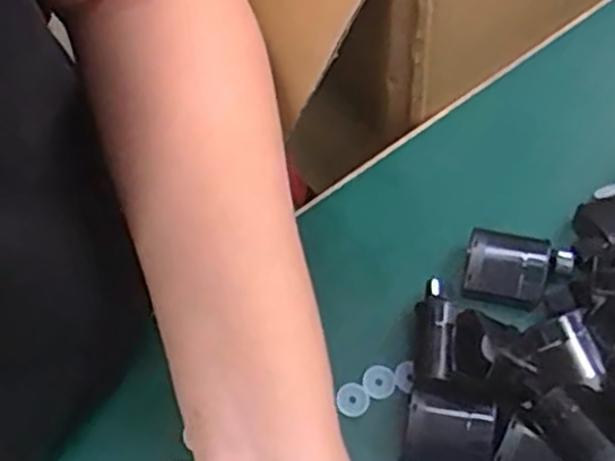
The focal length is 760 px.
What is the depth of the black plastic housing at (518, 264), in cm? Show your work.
Edge pixels: (465, 256), (572, 275)
Actual size ≈ 6.0 cm
Apparent size = √((572 - 465)² + (275 - 256)²) = 109 px
Distance from the camera = focal length × actual size / apparent size = 760 × 6.0 / 109 = 41.8 cm
